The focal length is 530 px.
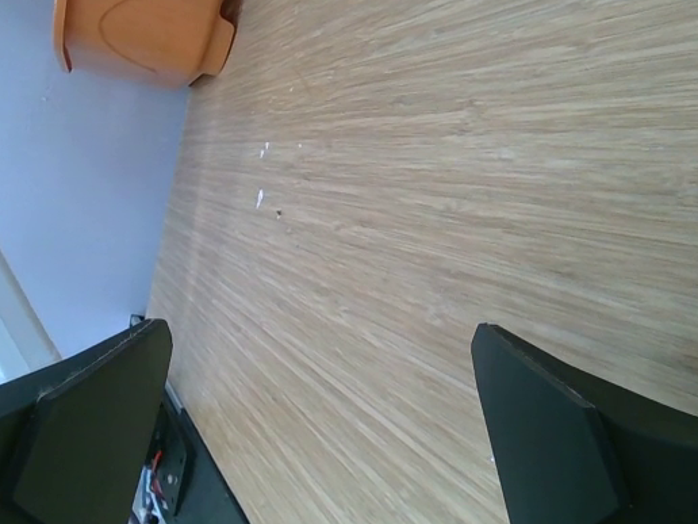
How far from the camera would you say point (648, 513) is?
0.071m

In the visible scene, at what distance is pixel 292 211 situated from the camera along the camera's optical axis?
0.380 metres

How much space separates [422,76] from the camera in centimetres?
27.4

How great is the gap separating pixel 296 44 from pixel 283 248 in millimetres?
170

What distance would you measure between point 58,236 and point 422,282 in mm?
673

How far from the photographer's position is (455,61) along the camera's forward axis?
0.254 m

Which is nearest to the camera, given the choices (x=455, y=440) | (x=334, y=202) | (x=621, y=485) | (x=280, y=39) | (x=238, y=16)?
(x=621, y=485)

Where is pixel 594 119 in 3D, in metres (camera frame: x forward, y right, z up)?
(0.186, 0.084, 0.049)

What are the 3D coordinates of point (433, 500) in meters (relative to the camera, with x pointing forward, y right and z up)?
(0.220, 0.035, -0.100)

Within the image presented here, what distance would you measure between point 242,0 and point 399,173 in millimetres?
403

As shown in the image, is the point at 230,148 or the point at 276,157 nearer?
the point at 276,157

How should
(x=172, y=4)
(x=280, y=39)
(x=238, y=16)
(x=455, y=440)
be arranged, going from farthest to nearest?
(x=238, y=16) > (x=172, y=4) > (x=280, y=39) > (x=455, y=440)

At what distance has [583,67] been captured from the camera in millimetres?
193

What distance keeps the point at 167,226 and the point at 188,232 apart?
4.66 inches

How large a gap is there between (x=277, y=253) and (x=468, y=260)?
19.4 centimetres

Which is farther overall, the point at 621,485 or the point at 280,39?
the point at 280,39

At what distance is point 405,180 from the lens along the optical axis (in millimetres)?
273

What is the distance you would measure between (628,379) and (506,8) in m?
0.161

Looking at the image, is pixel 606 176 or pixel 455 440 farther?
pixel 455 440

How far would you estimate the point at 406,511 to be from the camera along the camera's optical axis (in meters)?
0.232

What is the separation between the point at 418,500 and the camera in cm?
22.8

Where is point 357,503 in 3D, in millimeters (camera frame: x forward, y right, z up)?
(263, 4, -121)

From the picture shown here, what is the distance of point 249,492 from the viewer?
370 mm
